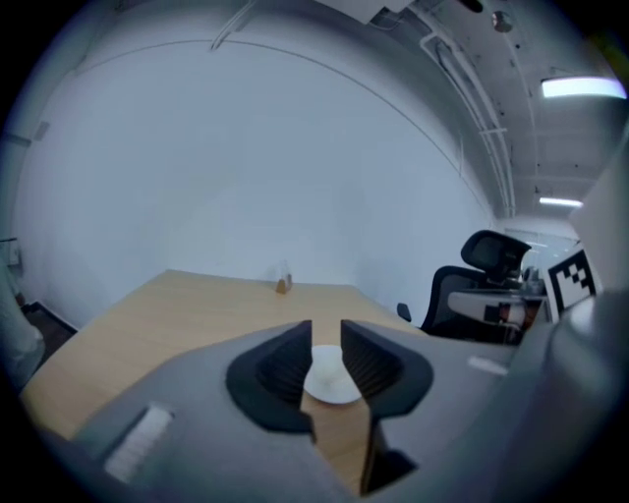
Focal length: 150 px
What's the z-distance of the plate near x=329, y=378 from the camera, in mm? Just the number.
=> 248
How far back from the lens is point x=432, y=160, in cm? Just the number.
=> 105.0
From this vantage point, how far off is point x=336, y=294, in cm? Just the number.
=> 69.5
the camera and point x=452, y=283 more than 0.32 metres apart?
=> Yes.
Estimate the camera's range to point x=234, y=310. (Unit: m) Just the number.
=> 0.405
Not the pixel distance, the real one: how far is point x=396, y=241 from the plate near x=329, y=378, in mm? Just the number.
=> 934
